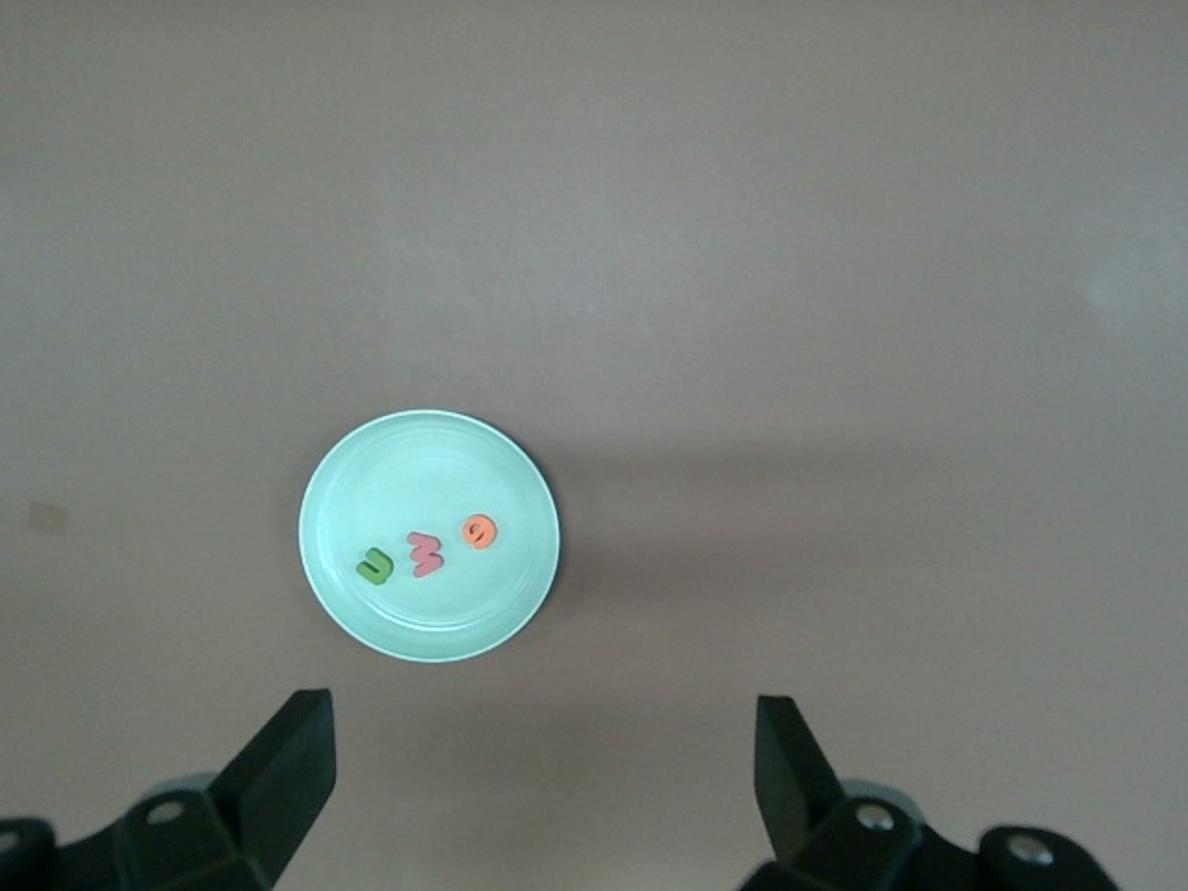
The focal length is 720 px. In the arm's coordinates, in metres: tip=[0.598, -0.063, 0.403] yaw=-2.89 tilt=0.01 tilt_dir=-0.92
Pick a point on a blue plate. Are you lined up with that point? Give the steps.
Blue plate: pixel (431, 583)
Spot straight below the gripper: (581, 467)
Error right in the image: about -0.121 m
Error up in the image: about -0.092 m
Image right, in the arm's axes = (cos(yaw), sin(yaw)) = (cos(-2.89), sin(-2.89)) = (-0.969, -0.249)
Image up, in the arm's axes = (-sin(yaw), cos(yaw)) = (0.249, -0.969)
Move = error right * image right + error up * image up = -0.121 * (-0.969, -0.249) + (-0.092) * (0.249, -0.969) = (0.094, 0.119) m
Goal = tip + move = (0.598, -0.063) + (0.094, 0.119) = (0.692, 0.056) m
Distance to move = sqrt(0.094^2 + 0.119^2) = 0.152 m
Lined up (within 0.02 m)? 0.152 >= 0.02, so no
